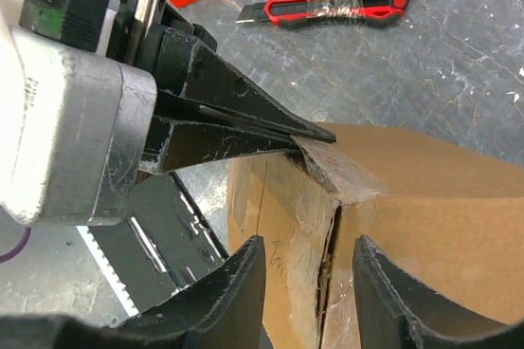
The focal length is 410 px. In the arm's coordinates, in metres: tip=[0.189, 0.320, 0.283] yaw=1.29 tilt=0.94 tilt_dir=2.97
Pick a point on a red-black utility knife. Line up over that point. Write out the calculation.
Red-black utility knife: at (372, 5)
Spot straight below the gripper: (318, 238)
Error right in the image: about 0.022 m
Error up in the image: about 0.216 m
Image right, in the arm's axes = (cos(yaw), sin(yaw)) = (cos(1.29), sin(1.29)) = (0.277, 0.961)
Image up, in the arm's axes = (-sin(yaw), cos(yaw)) = (-0.961, 0.277)
Move = error right * image right + error up * image up = 0.022 * (0.277, 0.961) + 0.216 * (-0.961, 0.277) = (-0.201, 0.081) m
Target = tip + move = (0.189, 0.320) + (-0.201, 0.081) = (-0.012, 0.401) m
Distance to move = sqrt((-0.201)^2 + 0.081^2) = 0.217 m
Lined up before moving (within 0.02 m)? 0.217 >= 0.02, so no
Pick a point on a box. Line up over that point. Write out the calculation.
Box: at (478, 223)
Spot straight below the gripper: (318, 238)
Error right in the image: about 0.070 m
Error up in the image: about 0.007 m
Image right, in the arm's axes = (cos(yaw), sin(yaw)) = (cos(1.29), sin(1.29)) = (0.277, 0.961)
Image up, in the arm's axes = (-sin(yaw), cos(yaw)) = (-0.961, 0.277)
Move = error right * image right + error up * image up = 0.070 * (0.277, 0.961) + 0.007 * (-0.961, 0.277) = (0.013, 0.069) m
Target = tip + move = (0.189, 0.320) + (0.013, 0.069) = (0.202, 0.389) m
Distance to move = sqrt(0.013^2 + 0.069^2) = 0.070 m
Lined up before moving (within 0.02 m)? 0.070 >= 0.02, so no
